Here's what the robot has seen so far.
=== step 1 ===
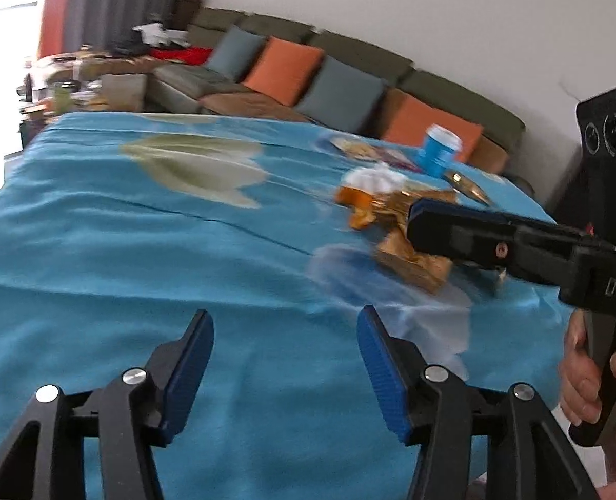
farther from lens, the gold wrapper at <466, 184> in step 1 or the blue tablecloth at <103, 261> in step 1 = gold wrapper
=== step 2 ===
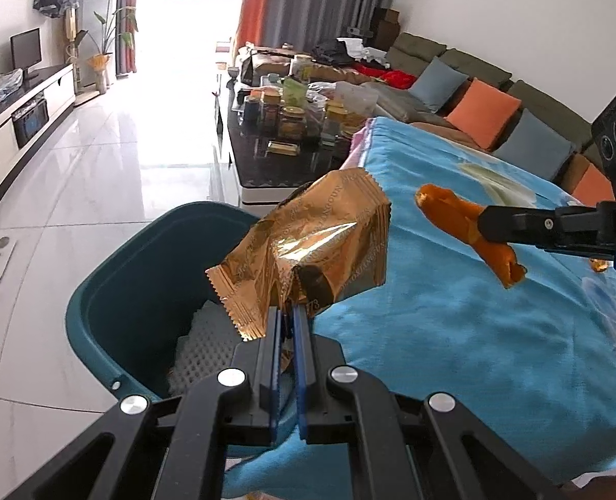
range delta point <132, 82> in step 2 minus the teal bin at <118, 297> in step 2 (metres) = 2.289
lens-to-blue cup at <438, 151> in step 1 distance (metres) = 0.459
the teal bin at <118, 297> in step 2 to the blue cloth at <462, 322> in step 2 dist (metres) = 0.264
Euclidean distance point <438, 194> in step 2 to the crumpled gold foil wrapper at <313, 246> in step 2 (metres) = 0.076
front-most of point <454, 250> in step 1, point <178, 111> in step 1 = point <454, 250> in step 1
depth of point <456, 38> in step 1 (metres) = 1.388
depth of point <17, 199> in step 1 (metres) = 0.169
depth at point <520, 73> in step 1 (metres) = 1.247
